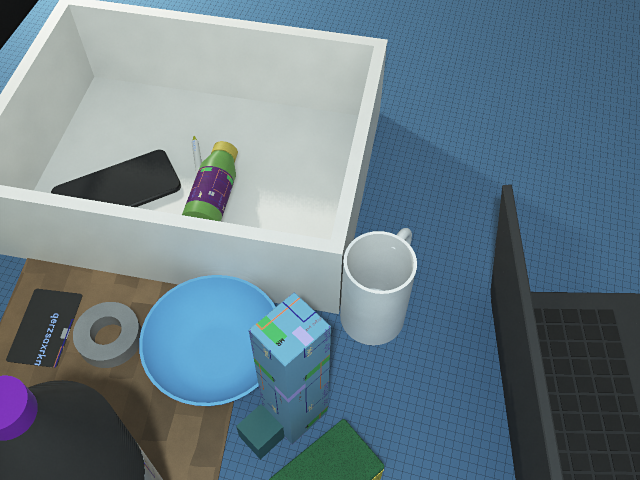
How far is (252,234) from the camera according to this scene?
0.653m

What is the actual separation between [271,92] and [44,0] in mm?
404

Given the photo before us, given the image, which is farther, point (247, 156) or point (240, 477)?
point (247, 156)

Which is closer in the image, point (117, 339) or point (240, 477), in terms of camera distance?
point (240, 477)

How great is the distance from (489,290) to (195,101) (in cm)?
44.8

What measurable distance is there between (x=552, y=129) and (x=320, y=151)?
0.301 metres

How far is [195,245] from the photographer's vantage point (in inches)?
26.77

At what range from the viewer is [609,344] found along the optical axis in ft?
2.327

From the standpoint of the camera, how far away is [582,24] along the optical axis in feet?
3.284

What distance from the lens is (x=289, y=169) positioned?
84.7 centimetres

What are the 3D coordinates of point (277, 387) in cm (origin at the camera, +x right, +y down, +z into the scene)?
(-3.5, 12.0, 56.4)

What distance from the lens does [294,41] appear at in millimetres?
815

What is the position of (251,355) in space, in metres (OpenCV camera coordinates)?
(-0.070, 0.118, 0.707)

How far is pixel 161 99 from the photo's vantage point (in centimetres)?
91.0

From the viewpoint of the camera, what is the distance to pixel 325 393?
633 millimetres

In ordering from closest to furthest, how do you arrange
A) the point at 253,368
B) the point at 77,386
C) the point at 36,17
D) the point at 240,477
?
the point at 77,386
the point at 240,477
the point at 253,368
the point at 36,17

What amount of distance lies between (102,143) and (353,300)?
0.409 meters
